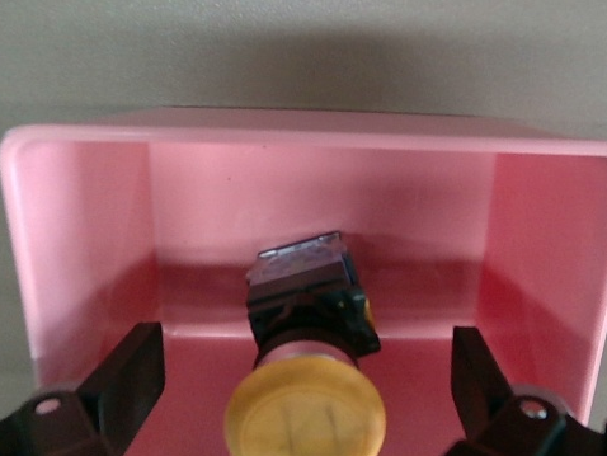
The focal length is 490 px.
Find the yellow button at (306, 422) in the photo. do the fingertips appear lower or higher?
higher
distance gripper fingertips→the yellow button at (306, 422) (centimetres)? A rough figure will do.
5
